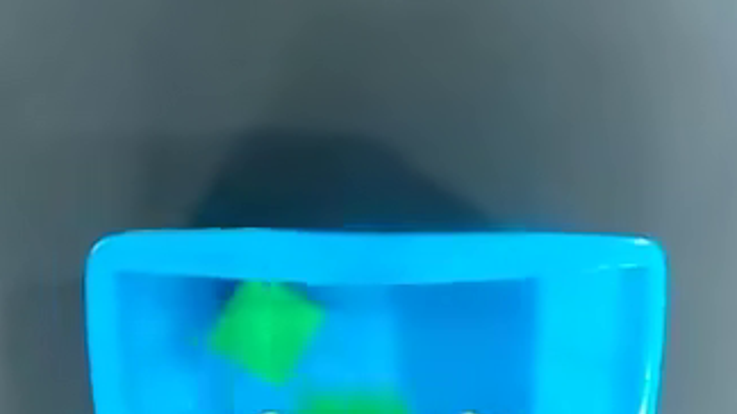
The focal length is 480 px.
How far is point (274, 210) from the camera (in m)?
0.18
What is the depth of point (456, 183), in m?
0.20
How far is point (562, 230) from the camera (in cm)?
20.5
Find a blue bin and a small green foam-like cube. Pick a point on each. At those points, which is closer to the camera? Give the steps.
Blue bin: at (524, 330), depth ≈ 19.6 cm
Small green foam-like cube: at (267, 326), depth ≈ 16.6 cm
Comparison: 16.6 < 19.6
Closer: small green foam-like cube
